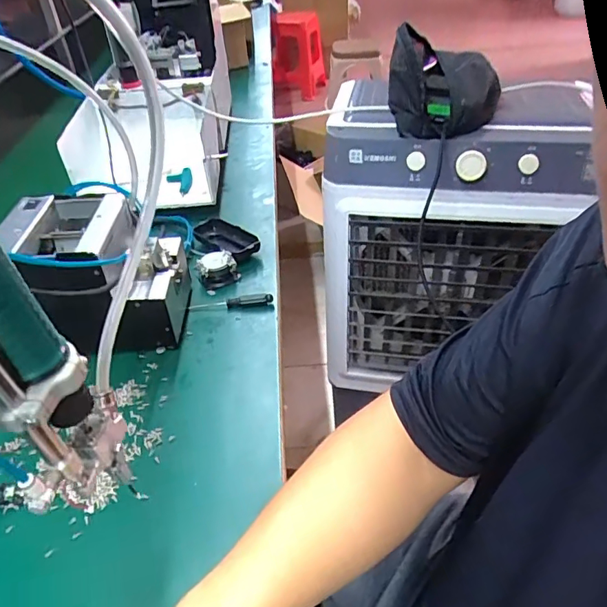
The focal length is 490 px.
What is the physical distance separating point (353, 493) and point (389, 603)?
0.215 metres

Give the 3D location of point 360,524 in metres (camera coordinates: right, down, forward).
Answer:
(0.041, 0.159, 0.354)

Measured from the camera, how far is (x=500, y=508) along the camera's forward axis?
33.8 cm

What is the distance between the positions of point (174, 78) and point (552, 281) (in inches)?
31.10

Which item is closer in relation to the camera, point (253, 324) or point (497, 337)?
point (497, 337)

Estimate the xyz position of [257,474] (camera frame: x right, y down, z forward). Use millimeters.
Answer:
(-46, 170, 491)

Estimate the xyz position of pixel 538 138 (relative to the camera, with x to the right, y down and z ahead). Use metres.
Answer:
(0.313, -0.219, 0.656)

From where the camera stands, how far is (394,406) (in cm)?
39.6

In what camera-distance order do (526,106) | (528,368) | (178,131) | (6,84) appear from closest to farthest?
(528,368) → (526,106) → (178,131) → (6,84)

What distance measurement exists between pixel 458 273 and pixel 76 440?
628 millimetres

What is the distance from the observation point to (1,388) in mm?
244

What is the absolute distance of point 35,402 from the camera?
0.252 meters

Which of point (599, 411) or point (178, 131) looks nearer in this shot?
point (599, 411)

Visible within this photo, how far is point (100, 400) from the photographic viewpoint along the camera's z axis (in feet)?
1.075

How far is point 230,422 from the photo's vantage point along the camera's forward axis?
0.517m

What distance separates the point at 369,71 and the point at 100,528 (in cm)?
233.6

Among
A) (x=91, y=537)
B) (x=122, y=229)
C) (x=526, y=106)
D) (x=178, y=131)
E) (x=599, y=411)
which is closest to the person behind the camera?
(x=599, y=411)

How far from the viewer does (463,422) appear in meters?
0.361

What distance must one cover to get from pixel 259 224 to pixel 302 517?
527 mm

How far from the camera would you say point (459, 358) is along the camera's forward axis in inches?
14.64

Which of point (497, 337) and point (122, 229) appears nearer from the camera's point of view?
point (497, 337)

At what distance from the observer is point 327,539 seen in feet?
1.116

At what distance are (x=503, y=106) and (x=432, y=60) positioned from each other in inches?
5.13
